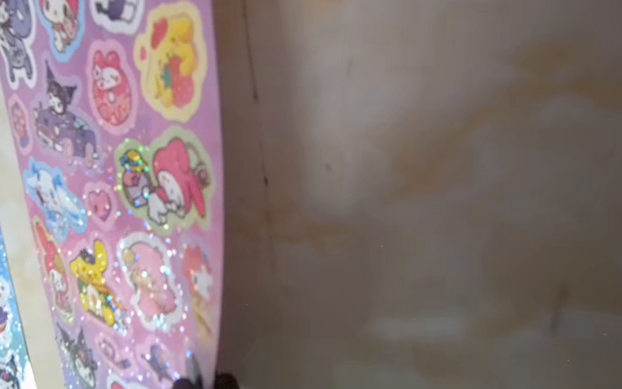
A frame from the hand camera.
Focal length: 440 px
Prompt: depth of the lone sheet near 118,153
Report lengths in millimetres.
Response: About 94 millimetres.

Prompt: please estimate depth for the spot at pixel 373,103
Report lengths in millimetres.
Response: Roughly 74 millimetres from the viewpoint.

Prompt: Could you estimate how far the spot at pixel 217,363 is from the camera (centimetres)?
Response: Maybe 10.6 centimetres.

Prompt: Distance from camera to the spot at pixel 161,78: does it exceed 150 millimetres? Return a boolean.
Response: false

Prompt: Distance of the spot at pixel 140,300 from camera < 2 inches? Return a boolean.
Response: false

